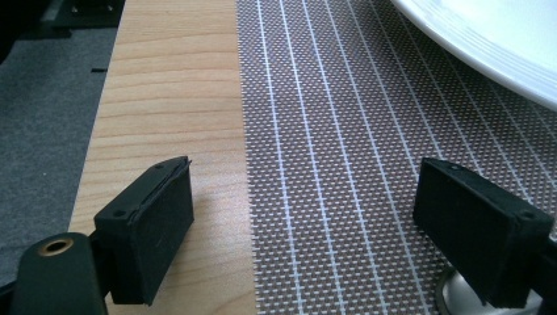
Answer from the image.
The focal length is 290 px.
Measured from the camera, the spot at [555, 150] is 12 centimeters away.
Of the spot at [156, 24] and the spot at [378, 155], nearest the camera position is the spot at [378, 155].
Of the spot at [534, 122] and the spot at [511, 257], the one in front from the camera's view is the spot at [511, 257].
